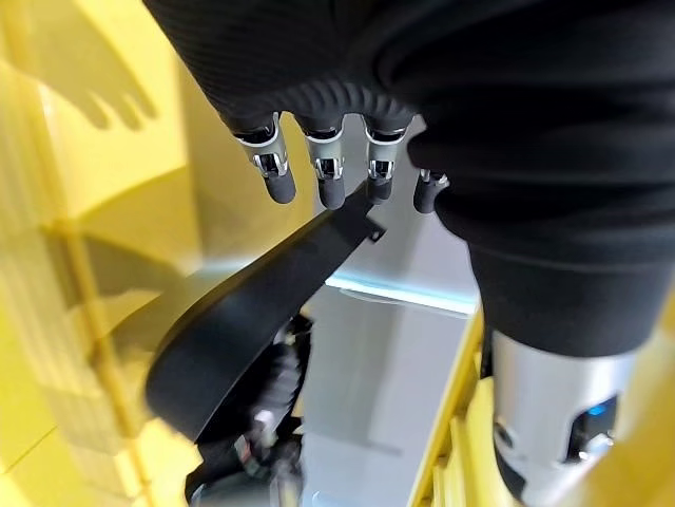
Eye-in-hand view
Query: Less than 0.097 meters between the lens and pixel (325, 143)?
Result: No.
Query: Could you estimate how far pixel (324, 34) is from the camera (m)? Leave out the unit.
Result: 0.059
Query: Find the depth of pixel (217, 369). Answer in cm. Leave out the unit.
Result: 16.6
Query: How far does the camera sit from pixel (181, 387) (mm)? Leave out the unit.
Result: 163
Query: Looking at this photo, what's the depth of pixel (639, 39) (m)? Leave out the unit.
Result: 0.036
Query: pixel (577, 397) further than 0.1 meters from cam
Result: No.
